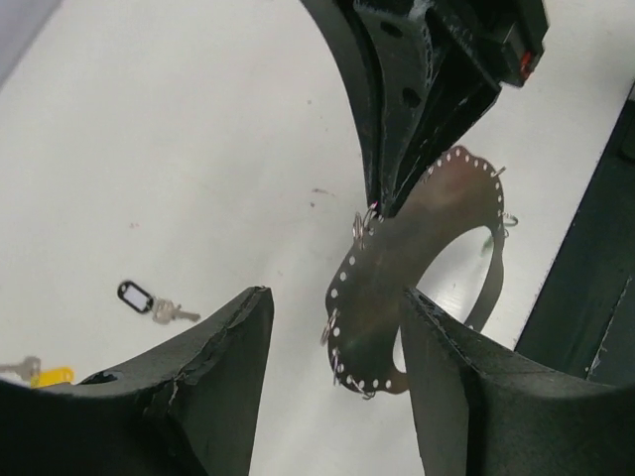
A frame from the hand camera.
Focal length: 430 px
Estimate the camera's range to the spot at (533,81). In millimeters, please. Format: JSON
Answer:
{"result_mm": 431}
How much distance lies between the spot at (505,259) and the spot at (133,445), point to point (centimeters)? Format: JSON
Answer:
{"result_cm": 39.5}
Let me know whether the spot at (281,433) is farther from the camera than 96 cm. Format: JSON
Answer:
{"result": false}
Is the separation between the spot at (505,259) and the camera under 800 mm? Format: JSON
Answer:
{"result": true}
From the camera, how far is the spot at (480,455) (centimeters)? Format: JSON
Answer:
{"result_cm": 6.4}
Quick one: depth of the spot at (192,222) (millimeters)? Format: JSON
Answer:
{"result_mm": 483}
